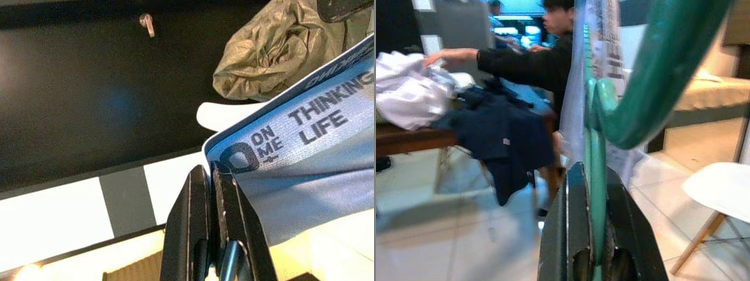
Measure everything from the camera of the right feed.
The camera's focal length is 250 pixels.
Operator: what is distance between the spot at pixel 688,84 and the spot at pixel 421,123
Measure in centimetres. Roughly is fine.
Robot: approx. 97cm
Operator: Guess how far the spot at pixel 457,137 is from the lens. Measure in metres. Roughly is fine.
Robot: approx. 0.87m
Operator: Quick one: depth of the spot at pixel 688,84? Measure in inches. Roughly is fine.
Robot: approx. 2in
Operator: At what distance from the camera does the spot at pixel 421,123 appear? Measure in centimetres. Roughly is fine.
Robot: approx. 87cm
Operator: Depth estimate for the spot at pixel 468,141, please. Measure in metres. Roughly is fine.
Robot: approx. 0.87m
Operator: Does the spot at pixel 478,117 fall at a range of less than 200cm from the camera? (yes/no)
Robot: yes
